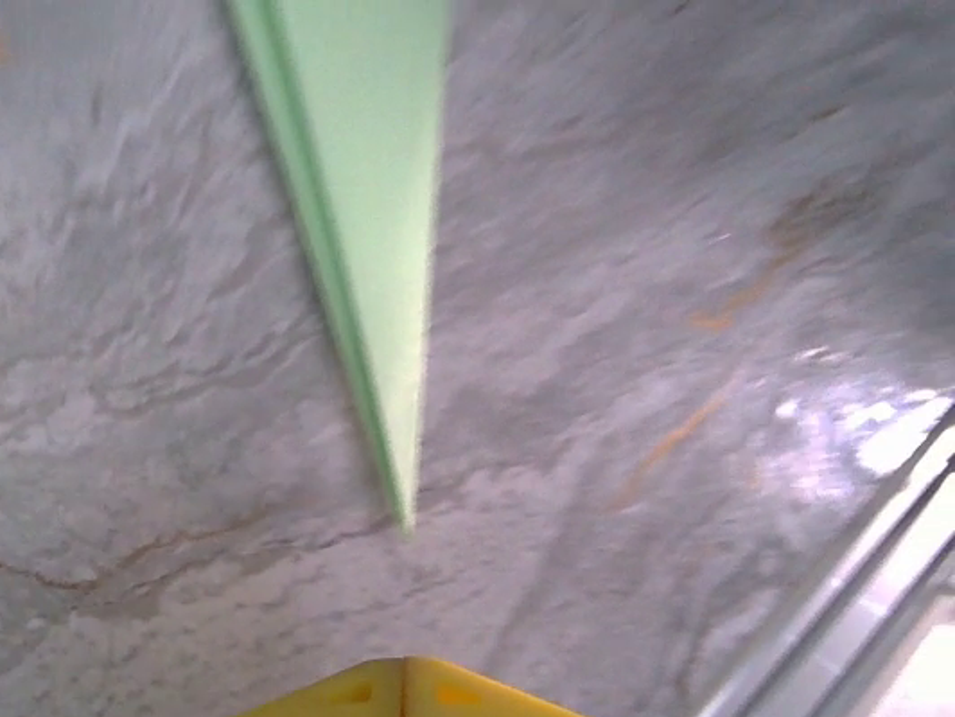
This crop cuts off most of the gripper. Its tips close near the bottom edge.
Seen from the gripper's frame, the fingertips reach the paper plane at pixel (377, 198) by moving 0.003 m to the left, 0.059 m up and 0.033 m forward.
